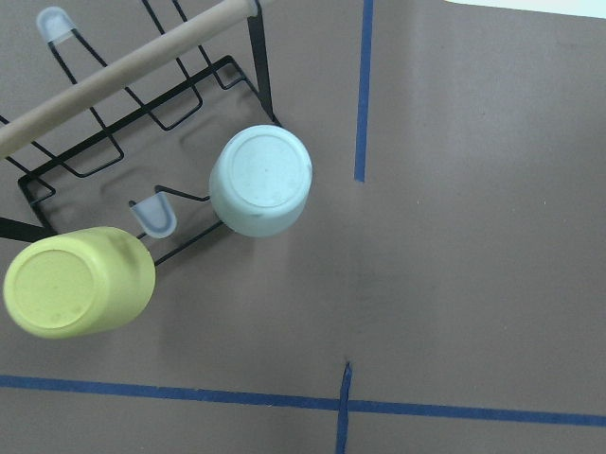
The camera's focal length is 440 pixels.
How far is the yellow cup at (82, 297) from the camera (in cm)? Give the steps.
Physical span ≈ 6.0 cm
Edges: (68, 232), (90, 333)
Span in the image = √((90 − 68)² + (333 − 232)²) = 103 px
Distance from the camera = focal length × physical span ÷ span in the image = 440 × 6.0 ÷ 103 = 25.6 cm
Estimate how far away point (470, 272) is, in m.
0.42
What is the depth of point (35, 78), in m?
0.42
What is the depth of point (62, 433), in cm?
38.4
